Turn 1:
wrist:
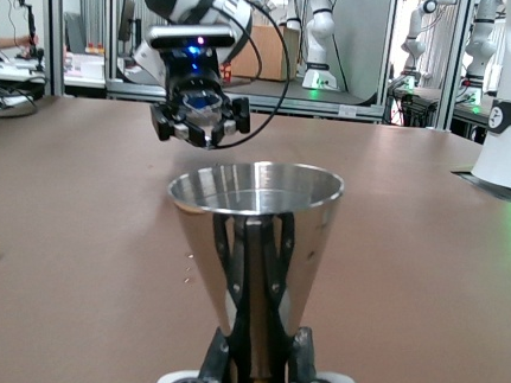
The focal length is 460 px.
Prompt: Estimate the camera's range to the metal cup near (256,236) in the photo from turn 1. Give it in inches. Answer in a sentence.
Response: The z-distance from the camera to the metal cup near (256,236) in the photo from turn 1 is 4.1 inches.

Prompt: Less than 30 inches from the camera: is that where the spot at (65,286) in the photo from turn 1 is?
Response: yes

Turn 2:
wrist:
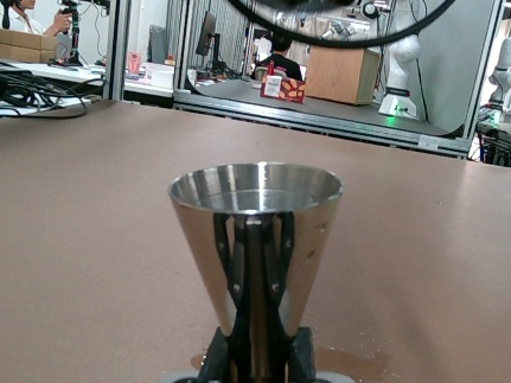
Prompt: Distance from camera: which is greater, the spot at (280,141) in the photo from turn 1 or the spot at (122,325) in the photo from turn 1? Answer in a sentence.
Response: Between the spot at (280,141) in the photo from turn 1 and the spot at (122,325) in the photo from turn 1, the object deeper in the scene is the spot at (280,141) in the photo from turn 1.

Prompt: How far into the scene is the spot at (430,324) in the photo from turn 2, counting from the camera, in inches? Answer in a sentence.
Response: The range from the camera to the spot at (430,324) in the photo from turn 2 is 12.8 inches.

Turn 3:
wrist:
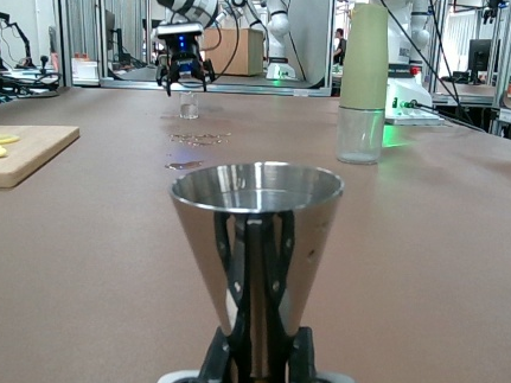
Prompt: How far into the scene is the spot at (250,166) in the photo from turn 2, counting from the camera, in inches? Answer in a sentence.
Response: The spot at (250,166) in the photo from turn 2 lies at roughly 5.5 inches from the camera.

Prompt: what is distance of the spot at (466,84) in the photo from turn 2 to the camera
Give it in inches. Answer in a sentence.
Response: The spot at (466,84) in the photo from turn 2 is at a depth of 74.0 inches.

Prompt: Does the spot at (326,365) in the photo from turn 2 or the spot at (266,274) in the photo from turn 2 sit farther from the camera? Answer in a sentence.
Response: Comparing the spot at (326,365) in the photo from turn 2 with the spot at (266,274) in the photo from turn 2, the object at greater depth is the spot at (326,365) in the photo from turn 2.

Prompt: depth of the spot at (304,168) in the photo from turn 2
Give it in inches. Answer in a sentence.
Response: The distance between the lens and the spot at (304,168) in the photo from turn 2 is 5.3 inches.

